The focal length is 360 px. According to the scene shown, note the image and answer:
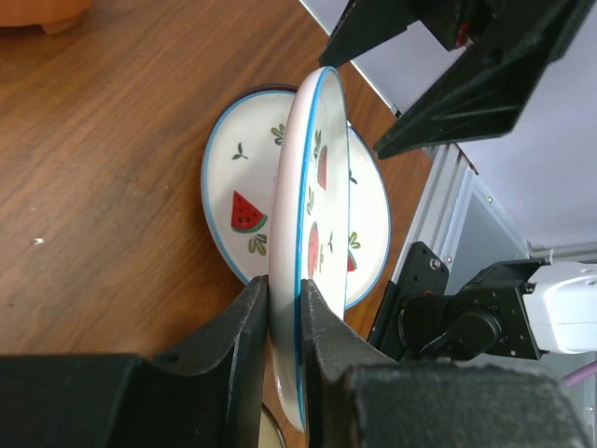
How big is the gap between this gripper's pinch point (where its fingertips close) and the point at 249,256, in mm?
140

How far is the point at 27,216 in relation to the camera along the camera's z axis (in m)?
0.230

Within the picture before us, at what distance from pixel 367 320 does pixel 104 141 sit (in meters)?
0.292

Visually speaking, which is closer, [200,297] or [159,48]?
[200,297]

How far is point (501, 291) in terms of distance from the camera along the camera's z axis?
0.287m

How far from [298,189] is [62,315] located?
0.639ft

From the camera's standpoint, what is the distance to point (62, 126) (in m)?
0.251

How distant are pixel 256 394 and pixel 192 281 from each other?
203 mm

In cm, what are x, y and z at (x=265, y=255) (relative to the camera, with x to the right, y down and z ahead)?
(-3.2, 2.3, 29.4)

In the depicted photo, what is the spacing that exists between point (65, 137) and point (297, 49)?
25.8 cm

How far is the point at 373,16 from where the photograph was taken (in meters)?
0.232

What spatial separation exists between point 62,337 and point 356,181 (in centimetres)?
28.5

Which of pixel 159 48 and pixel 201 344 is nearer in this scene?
pixel 201 344

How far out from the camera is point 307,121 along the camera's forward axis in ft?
0.472

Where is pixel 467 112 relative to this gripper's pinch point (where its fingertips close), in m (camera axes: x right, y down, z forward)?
(0.097, -0.087, 0.048)

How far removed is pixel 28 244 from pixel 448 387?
0.888 ft

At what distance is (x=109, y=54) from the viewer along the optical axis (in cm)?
28.0

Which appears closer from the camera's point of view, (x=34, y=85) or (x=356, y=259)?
(x=34, y=85)

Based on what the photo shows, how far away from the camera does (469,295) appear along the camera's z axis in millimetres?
309

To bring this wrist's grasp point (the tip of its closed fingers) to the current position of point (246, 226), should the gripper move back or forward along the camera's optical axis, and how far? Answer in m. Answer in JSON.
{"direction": "forward", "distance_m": 0.143}

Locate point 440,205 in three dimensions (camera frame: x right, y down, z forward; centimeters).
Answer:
(18.9, -2.9, 50.2)

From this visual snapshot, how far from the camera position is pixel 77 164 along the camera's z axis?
0.252m

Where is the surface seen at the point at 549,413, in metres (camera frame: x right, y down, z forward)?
(0.021, 0.016, 0.031)

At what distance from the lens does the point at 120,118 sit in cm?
27.6

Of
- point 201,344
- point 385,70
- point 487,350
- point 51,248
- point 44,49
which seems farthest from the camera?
point 385,70

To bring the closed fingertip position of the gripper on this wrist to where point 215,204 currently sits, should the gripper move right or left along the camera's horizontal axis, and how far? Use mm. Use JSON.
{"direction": "left", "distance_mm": 59}

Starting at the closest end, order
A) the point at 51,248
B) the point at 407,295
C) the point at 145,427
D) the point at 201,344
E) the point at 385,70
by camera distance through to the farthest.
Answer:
the point at 145,427, the point at 201,344, the point at 51,248, the point at 407,295, the point at 385,70
